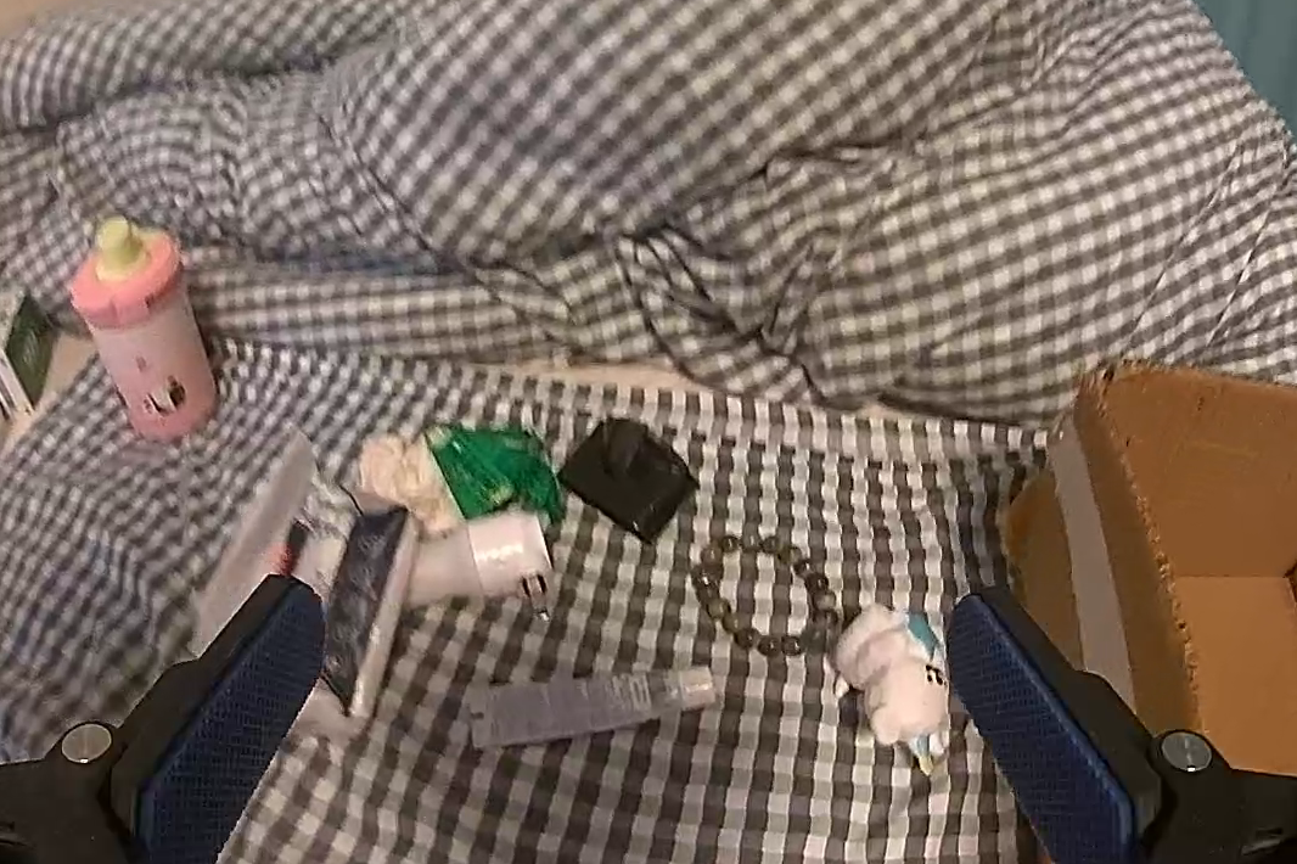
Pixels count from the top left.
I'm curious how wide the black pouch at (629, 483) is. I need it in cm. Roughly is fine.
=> 7 cm
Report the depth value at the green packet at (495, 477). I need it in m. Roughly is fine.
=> 0.40 m
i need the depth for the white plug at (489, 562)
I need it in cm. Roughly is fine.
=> 36 cm
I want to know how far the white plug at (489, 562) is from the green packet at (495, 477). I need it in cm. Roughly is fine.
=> 6 cm
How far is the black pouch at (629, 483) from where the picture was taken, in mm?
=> 407 mm
